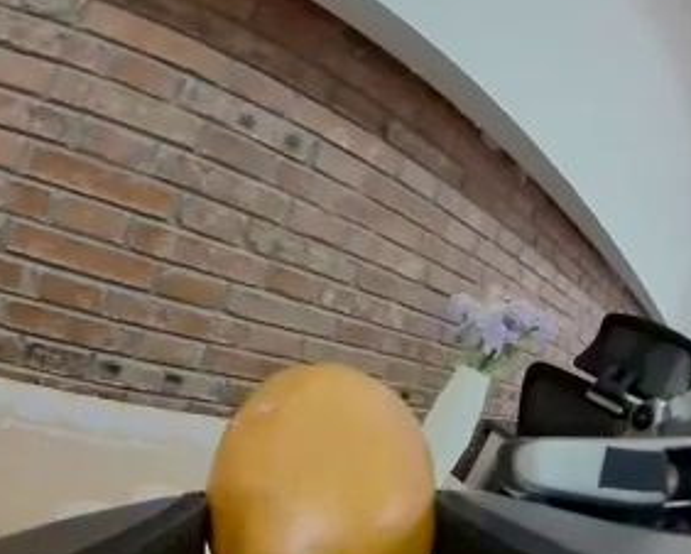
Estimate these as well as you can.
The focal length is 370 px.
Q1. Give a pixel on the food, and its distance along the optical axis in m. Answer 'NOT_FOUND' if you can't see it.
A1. [324, 496], 0.073 m

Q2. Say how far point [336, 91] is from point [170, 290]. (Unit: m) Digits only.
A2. 0.459

